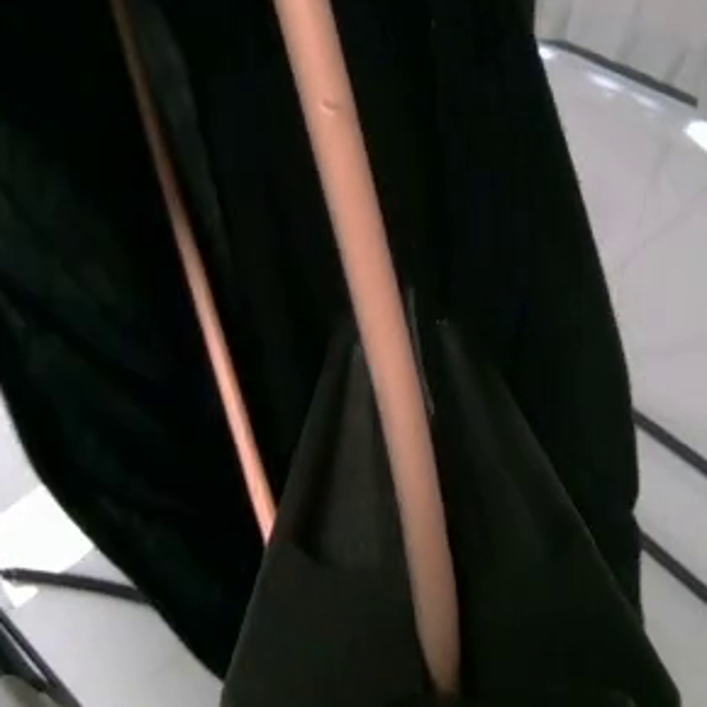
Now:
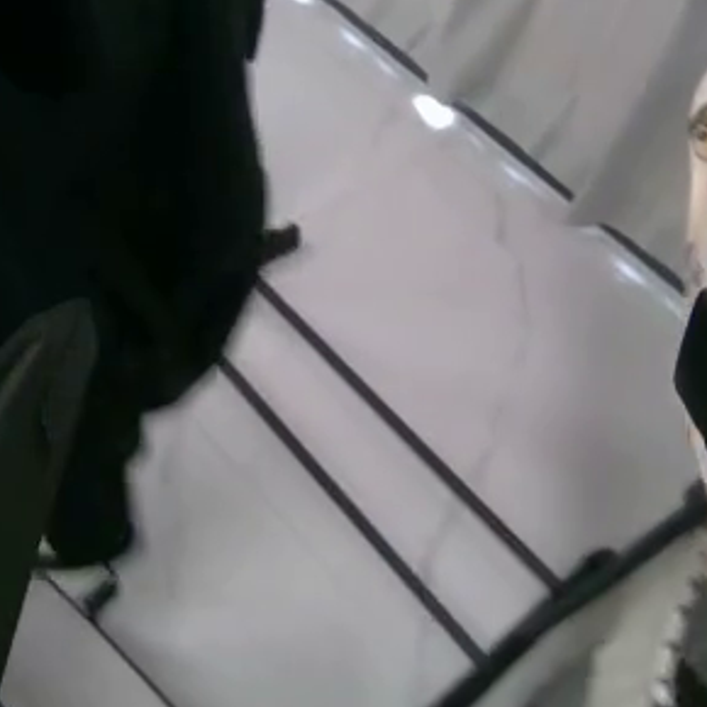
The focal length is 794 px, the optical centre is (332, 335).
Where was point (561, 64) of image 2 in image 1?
out of view
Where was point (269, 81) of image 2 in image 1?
hidden
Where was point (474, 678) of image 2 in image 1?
out of view
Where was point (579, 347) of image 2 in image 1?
out of view
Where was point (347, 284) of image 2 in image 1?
[654, 345]
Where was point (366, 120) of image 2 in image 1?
[638, 164]
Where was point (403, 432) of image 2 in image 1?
out of view
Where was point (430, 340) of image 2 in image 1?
out of view
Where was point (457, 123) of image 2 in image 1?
out of view
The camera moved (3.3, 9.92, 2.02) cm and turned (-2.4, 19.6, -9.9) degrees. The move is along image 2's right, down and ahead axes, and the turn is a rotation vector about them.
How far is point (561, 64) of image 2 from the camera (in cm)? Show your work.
Same point in image 1: out of view, so can't triangulate
Estimated depth ≈ 149.9 cm
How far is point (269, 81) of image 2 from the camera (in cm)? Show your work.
Same point in image 1: hidden, so can't triangulate
Estimated depth ≈ 160.2 cm
